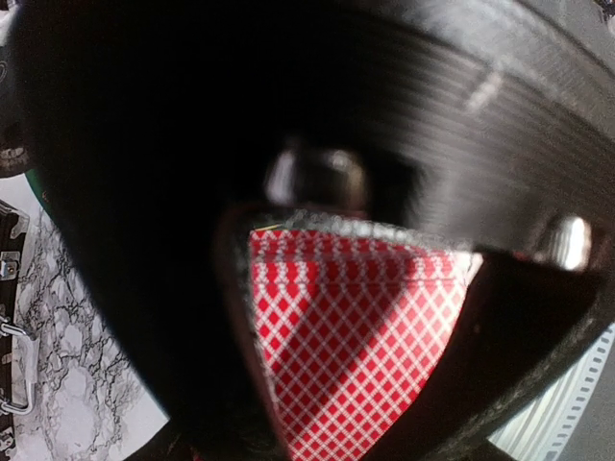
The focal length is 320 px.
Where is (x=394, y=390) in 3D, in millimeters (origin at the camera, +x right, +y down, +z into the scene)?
(17, 32, 62)

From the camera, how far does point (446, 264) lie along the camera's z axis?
2.37 inches

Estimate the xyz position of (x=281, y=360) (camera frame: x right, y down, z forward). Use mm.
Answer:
(-6, 25, 61)

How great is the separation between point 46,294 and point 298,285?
0.926ft

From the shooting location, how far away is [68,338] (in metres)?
0.216

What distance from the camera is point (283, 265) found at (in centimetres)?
6.0

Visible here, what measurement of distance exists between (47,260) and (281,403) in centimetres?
27.1

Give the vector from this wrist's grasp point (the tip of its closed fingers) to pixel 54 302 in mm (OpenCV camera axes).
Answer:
(-226, 3, 123)

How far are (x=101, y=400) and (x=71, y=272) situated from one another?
0.114m

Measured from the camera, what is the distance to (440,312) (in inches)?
2.35

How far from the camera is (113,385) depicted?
21.7 cm

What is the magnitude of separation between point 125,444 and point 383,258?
301 mm

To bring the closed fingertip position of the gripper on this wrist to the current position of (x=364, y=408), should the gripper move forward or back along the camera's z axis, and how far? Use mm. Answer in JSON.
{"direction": "back", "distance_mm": 31}

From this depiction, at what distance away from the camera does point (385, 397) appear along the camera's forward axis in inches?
2.44

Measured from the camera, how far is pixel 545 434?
0.225 meters

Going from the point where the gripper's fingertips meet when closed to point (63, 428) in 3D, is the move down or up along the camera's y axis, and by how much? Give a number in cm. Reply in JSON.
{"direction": "down", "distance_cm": 13.6}

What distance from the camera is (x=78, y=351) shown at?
0.708 feet

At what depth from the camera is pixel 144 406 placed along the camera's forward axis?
21.7cm

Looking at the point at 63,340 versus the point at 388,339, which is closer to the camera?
the point at 388,339

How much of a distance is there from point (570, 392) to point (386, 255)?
32.8 cm

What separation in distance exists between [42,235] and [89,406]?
0.517ft

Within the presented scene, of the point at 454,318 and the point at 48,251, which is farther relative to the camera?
the point at 48,251

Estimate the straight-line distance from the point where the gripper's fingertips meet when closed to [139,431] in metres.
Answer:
0.226

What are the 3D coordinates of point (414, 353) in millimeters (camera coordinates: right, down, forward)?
(21, 24, 61)

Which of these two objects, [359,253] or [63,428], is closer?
[359,253]
